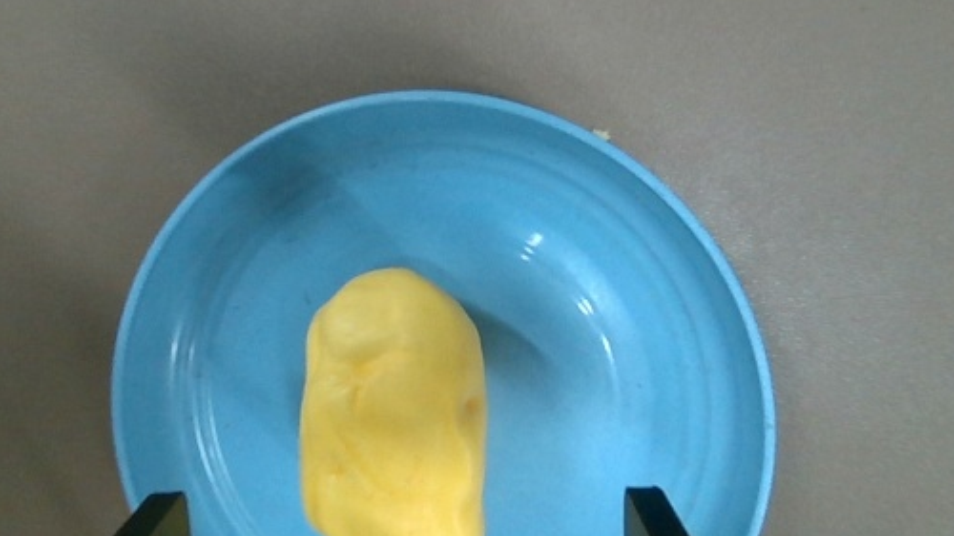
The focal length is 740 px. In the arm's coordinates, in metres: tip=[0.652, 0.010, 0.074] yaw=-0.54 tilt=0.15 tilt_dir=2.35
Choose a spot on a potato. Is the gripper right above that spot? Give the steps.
Potato: pixel (392, 435)
Where the gripper would land: (425, 473)
Offset right in the picture ≈ -0.008 m
Offset up in the picture ≈ 0.009 m
Picture right, in the arm's axes = (cos(yaw), sin(yaw)) = (cos(-0.54), sin(-0.54)) = (0.858, -0.514)
Picture up, in the arm's axes = (-sin(yaw), cos(yaw)) = (0.514, 0.858)
Move = offset right · picture right + offset up · picture up = -0.008 · (0.858, -0.514) + 0.009 · (0.514, 0.858) = (-0.002, 0.012) m
Goal = tip + move = (0.652, 0.010) + (-0.002, 0.012) = (0.650, 0.022) m
Length of the move = √((-0.002)² + 0.012²) = 0.012 m
Lined up (within 0.02 m)? 0.012 < 0.02, so yes
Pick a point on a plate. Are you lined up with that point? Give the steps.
Plate: pixel (643, 334)
Where the gripper would land: (425, 473)
Offset right in the picture ≈ 0.058 m
Offset up in the picture ≈ 0.026 m
Picture right, in the arm's axes = (cos(yaw), sin(yaw)) = (cos(-0.54), sin(-0.54)) = (0.858, -0.514)
Picture up, in the arm's axes = (-sin(yaw), cos(yaw)) = (0.514, 0.858)
Move = offset right · picture right + offset up · picture up = 0.058 · (0.858, -0.514) + 0.026 · (0.514, 0.858) = (0.063, -0.008) m
Goal = tip + move = (0.652, 0.010) + (0.063, -0.008) = (0.715, 0.002) m
Length of the move = √(0.063² + (-0.008)²) = 0.064 m
Lined up (within 0.02 m)? 0.064 ≥ 0.02, so no
